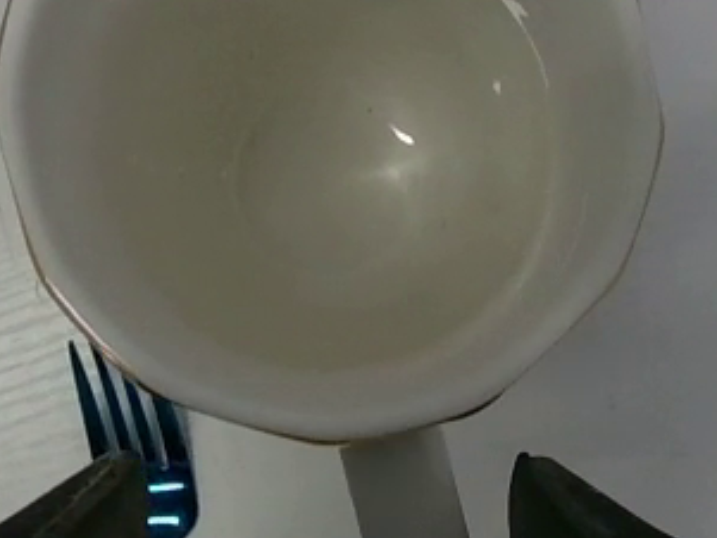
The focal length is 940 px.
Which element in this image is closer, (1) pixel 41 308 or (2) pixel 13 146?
(2) pixel 13 146

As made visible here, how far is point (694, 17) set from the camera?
0.235 meters

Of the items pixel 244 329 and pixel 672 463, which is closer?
pixel 244 329

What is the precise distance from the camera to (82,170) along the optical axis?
125 millimetres

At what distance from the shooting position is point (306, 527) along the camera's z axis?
22.9 cm

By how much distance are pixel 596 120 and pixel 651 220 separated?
0.368 feet

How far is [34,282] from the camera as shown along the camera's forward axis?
0.228 metres

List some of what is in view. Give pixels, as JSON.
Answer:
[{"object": "white cup", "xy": [327, 108]}]

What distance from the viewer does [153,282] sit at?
0.129 m

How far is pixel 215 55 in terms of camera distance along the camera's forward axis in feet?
0.471

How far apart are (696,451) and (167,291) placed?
0.516 ft

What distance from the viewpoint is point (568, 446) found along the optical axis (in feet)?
0.761

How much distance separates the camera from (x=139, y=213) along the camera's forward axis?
5.23 inches

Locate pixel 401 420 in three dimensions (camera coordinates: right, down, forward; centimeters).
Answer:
(0.5, 1.9, 11.9)

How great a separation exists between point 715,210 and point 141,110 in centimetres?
15.5

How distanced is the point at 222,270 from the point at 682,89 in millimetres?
142

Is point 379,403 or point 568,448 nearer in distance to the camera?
point 379,403

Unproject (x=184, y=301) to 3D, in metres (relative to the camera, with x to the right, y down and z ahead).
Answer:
(-0.024, 0.005, 0.131)
